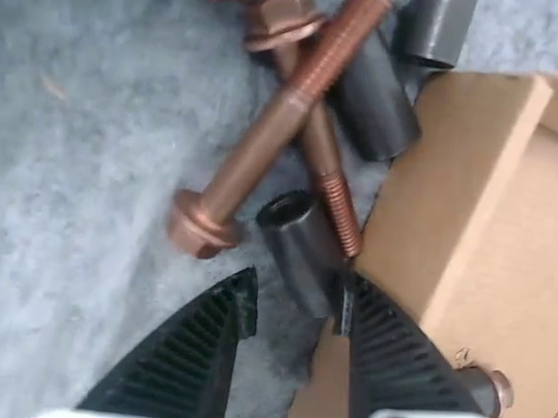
Operator: Depth reading at the surface at (51, 211)?
Robot: Around 0.115 meters
Operator: Between the surface at (211, 381) and the surface at (424, 315), how far is it?
Robot: Around 0.054 meters
Operator: Depth-wise, how much farther is the surface at (380, 32) than the surface at (211, 381)?
Robot: Around 0.028 meters
Operator: What's the range from the camera to the surface at (479, 315)?
Robot: Around 0.185 meters
Operator: How far into the scene is the surface at (539, 142), counting from the camera?
Robot: Around 0.167 meters
Operator: How long would a straight line from the surface at (49, 314) to the surface at (380, 32) be?
Robot: Around 0.116 meters
